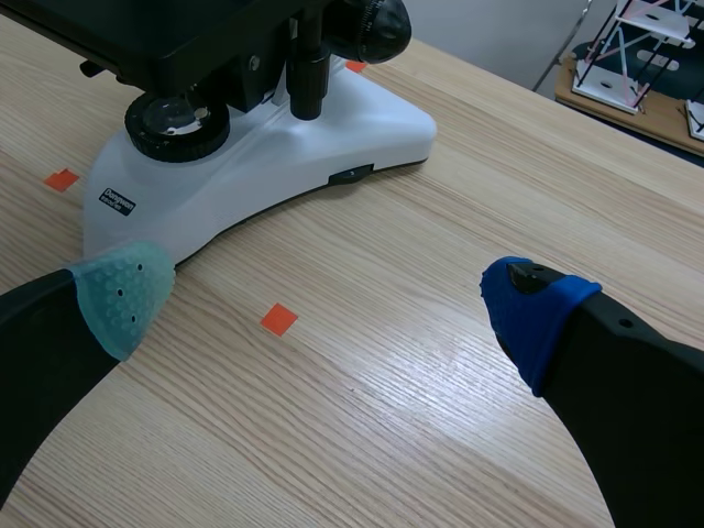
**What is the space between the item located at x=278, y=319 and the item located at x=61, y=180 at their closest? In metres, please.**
0.197

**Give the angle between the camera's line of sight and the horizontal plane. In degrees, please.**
58

